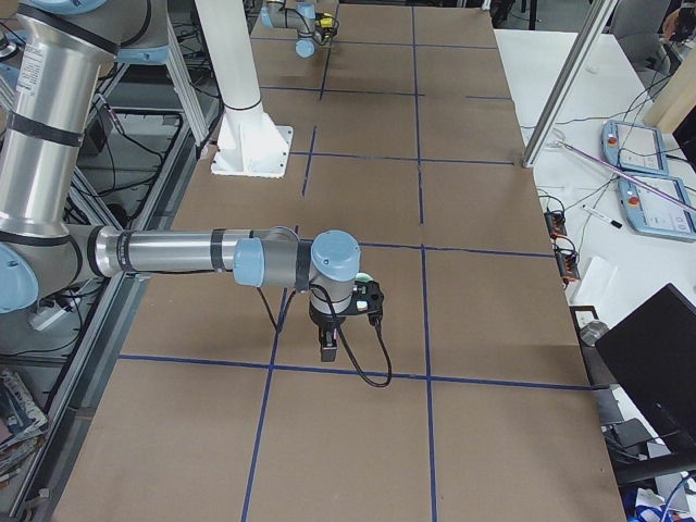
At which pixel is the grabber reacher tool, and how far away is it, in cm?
(586, 154), 164.2 cm
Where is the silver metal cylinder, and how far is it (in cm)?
(593, 331), 109.9 cm
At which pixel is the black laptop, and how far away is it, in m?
(651, 351), 0.824 m
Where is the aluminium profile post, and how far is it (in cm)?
(598, 22), 101.7 cm
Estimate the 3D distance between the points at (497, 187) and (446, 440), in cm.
86.3
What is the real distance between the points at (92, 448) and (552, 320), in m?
1.185
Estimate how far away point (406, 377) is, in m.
1.009
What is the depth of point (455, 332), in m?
1.083
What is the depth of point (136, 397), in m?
0.981
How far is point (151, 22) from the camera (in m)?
0.631
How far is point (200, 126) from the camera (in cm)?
139.1
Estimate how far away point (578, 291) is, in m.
1.257
